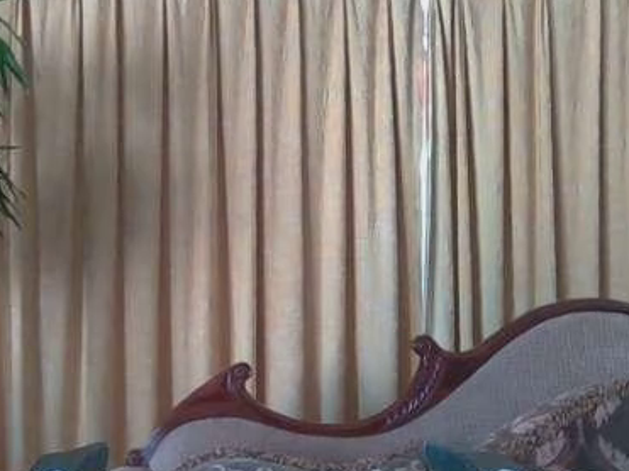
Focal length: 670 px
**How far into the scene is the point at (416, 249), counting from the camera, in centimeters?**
262.5

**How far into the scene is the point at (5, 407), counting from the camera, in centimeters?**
238.0

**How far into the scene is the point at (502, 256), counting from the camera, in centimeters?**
271.3

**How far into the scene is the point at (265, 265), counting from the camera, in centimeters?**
256.7

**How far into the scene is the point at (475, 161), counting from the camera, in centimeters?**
273.2

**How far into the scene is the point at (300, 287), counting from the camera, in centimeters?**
254.7

